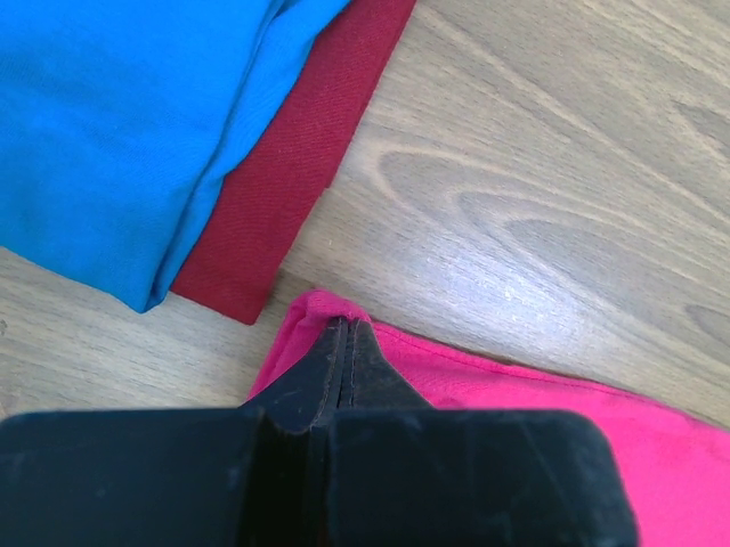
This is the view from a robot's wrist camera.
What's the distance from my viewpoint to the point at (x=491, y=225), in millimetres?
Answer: 176 millimetres
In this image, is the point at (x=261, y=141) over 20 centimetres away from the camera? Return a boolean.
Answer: false
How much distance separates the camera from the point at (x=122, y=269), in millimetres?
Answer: 131 millimetres
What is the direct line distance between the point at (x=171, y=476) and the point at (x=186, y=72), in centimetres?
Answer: 12.3 centimetres
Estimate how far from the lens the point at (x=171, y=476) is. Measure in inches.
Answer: 1.2 inches
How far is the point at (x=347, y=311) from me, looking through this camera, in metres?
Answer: 0.155 metres
